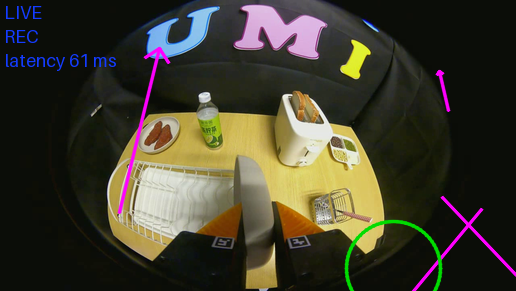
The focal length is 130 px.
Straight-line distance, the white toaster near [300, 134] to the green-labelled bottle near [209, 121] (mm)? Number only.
225
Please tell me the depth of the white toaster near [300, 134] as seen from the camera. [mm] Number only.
291
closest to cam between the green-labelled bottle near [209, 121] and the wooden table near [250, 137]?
green-labelled bottle
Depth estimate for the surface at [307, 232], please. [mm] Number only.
76
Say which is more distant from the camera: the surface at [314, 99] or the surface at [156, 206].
surface at [314, 99]
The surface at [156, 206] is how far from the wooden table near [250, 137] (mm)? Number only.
413
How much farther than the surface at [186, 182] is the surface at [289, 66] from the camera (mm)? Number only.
92
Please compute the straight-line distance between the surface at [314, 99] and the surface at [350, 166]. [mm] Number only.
407
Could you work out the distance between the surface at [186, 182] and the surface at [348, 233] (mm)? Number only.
540
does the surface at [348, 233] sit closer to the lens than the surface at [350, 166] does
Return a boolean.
True
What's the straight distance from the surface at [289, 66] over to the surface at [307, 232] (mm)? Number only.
575
